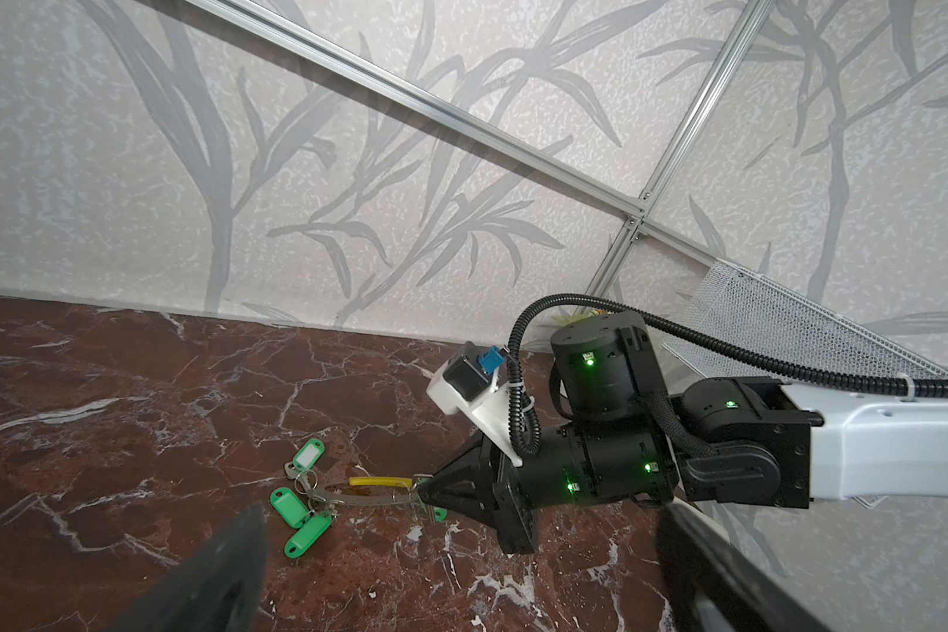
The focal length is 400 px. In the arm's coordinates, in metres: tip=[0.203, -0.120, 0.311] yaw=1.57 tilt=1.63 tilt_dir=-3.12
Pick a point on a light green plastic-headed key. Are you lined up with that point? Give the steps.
Light green plastic-headed key: at (286, 503)
Where the gripper would land, going straight down: below the image
Gap right in the image ≈ -0.057 m
Gap up in the image ≈ 0.237 m
Image right, in the arm's axes = (cos(yaw), sin(yaw)) = (cos(1.57), sin(1.57)) = (0.001, 1.000)
Image up, in the arm's axes = (-sin(yaw), cos(yaw)) = (-1.000, 0.001)
Move = gap right × image right + gap up × image up = -0.057 × (0.001, 1.000) + 0.237 × (-1.000, 0.001) = (-0.237, -0.057) m
Goal = tip + move = (0.203, -0.120) + (-0.237, -0.057) = (-0.034, -0.177) m
Distance to move = √((-0.237)² + (-0.057)²) = 0.244 m
Lined up (within 0.02 m)? 0.244 ≥ 0.02, so no
